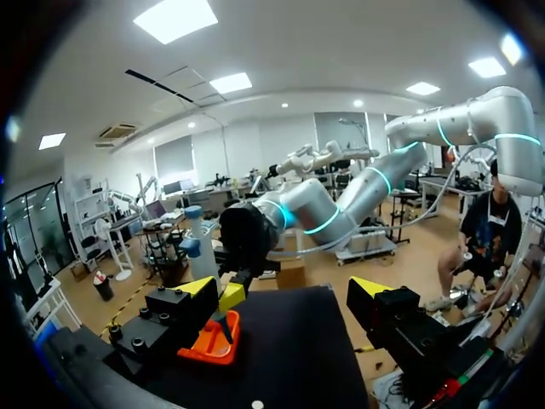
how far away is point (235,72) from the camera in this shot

195.8 cm

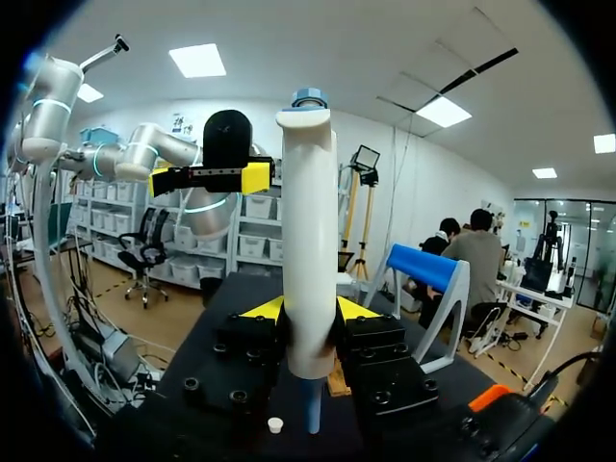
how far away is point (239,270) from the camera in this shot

220.7 cm

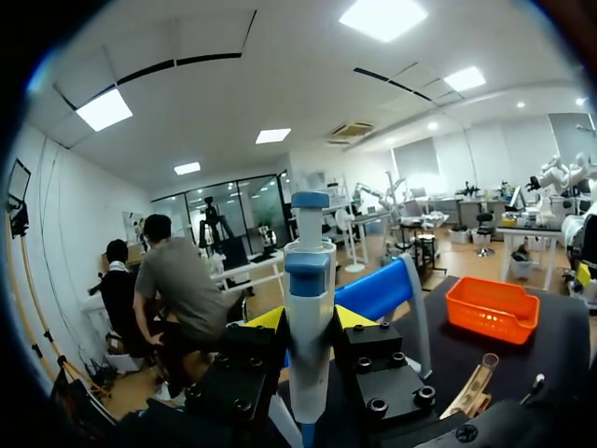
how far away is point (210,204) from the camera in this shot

282.3 cm

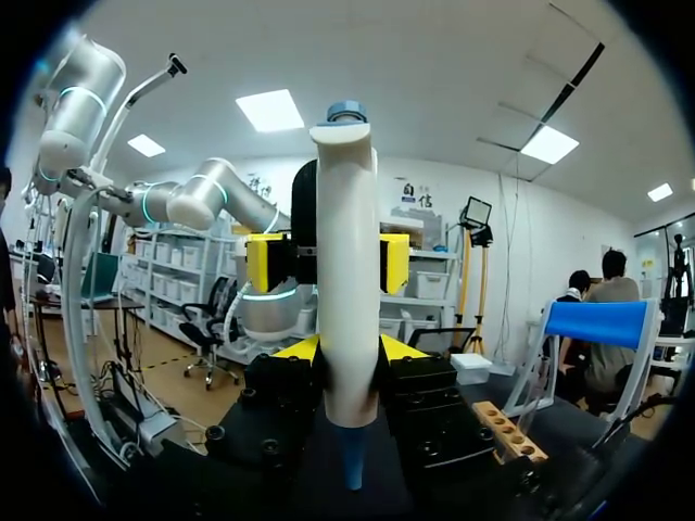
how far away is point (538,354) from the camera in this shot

33.3 cm

